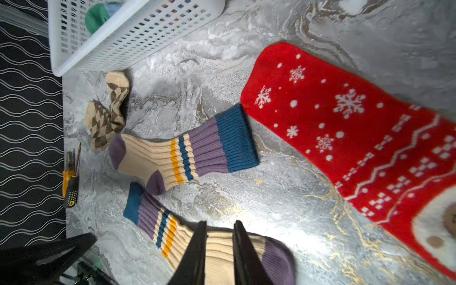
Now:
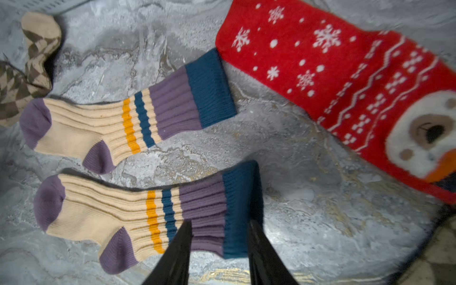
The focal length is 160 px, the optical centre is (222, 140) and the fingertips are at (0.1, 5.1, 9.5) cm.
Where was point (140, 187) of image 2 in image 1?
[184, 209]
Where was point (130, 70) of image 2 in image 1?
[175, 115]
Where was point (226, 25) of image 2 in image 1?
[250, 83]
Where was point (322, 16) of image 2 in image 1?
[345, 79]
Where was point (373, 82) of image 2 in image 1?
[397, 160]
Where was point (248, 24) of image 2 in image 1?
[270, 83]
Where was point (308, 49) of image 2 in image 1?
[328, 113]
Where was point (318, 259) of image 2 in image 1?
out of view
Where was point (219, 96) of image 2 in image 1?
[242, 149]
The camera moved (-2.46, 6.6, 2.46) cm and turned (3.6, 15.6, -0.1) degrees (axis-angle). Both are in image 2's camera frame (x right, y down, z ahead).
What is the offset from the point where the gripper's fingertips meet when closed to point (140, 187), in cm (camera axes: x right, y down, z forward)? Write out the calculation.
Same point in image 1: (184, 209)
Lens distortion: small
With the camera's turn undone = (184, 209) rotated by (-3.6, -15.6, 0.1) degrees = (131, 230)
Disparity in y = 230 - 187 = 43 px
Pixels from centre = 230 - 140 = 90 px
Depth = (focal length × move down - pixels from centre × move ahead) / disparity = (160 × 6.6 - 90 × 2.46) / 43 = (1056 - 221.4) / 43 = 834.6 / 43 = 19.4 cm
Right of the camera ≈ -9.9 cm
Down from the camera ≈ 5.4 cm
From the fingertips = (right, down, depth) - fingertips = (-9.9, 5.4, 19.4) - (0.1, 5.1, 9.5) = (-10.0, 0.3, 9.9) cm
Between the fingers? no
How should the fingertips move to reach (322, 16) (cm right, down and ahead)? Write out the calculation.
Same point in image 1: (345, 79)
Lens distortion: small
With the camera's turn undone = (345, 79) rotated by (-3.6, -15.6, 0.1) degrees = (285, 98)
Disparity in y = 98 - 16 = 82 px
Pixels from centre = 98 - 140 = -42 px
Depth = (focal length × move down - pixels from centre × move ahead) / disparity = (160 × 6.6 - (-42) × 2.46) / 82 = (1056 - (-103.32)) / 82 = 1159.32 / 82 = 14.1 cm
Right of the camera ≈ 8.9 cm
Down from the camera ≈ -10.2 cm
From the fingertips = (right, down, depth) - fingertips = (8.9, -10.2, 14.1) - (0.1, 5.1, 9.5) = (8.8, -15.3, 4.6) cm
Between the fingers? no
